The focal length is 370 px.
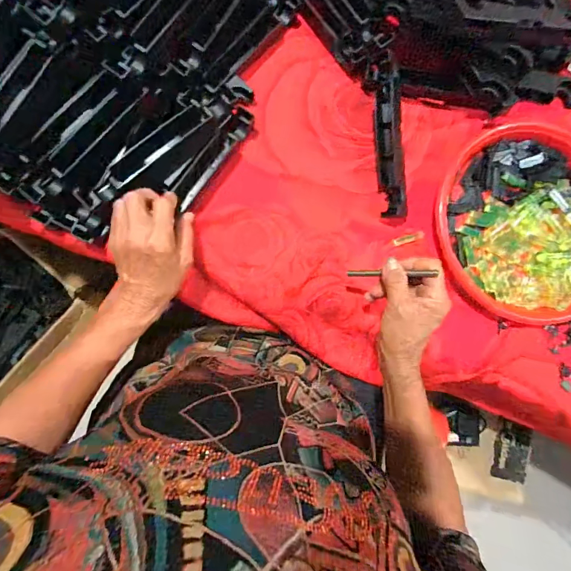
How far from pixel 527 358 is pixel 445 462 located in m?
0.20

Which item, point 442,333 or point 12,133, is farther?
point 442,333

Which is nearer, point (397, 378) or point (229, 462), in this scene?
point (229, 462)

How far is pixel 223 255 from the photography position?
0.46 m

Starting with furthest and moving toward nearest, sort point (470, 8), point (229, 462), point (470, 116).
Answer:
point (470, 116), point (470, 8), point (229, 462)

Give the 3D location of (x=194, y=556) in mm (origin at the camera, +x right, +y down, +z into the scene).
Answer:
(-42, 127, 186)

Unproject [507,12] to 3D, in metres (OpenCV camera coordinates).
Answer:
(0.258, -0.318, 0.408)

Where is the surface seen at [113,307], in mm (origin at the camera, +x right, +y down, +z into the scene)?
(-172, 20, 384)

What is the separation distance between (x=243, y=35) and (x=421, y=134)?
0.26m

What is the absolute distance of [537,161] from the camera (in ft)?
1.57

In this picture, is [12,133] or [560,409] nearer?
[12,133]

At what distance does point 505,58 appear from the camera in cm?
42.2

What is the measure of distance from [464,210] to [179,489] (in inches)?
17.48

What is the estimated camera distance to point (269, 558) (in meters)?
0.20

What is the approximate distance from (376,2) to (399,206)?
0.777ft

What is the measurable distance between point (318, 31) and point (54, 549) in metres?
0.55

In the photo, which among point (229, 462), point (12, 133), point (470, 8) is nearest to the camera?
point (229, 462)

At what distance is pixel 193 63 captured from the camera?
404 mm

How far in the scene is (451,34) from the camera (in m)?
0.42

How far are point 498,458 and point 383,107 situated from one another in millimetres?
763

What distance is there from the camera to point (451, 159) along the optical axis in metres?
0.46

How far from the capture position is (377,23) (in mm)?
419

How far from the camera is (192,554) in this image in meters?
0.19
